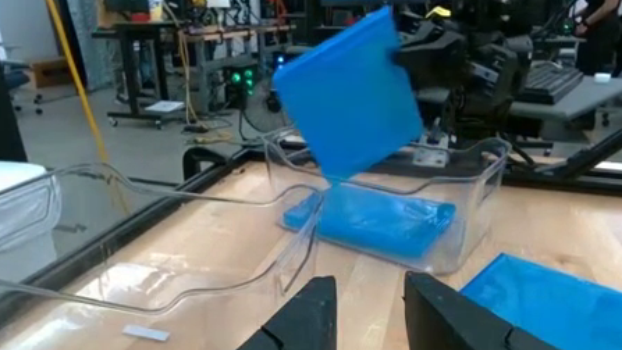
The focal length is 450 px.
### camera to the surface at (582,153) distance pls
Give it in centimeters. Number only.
66.2

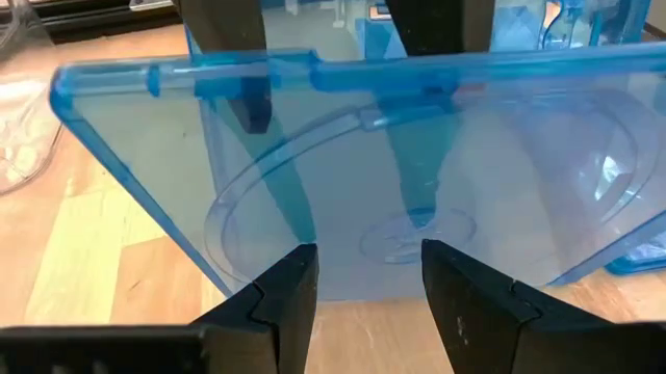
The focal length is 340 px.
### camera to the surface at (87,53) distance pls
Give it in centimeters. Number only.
34.5

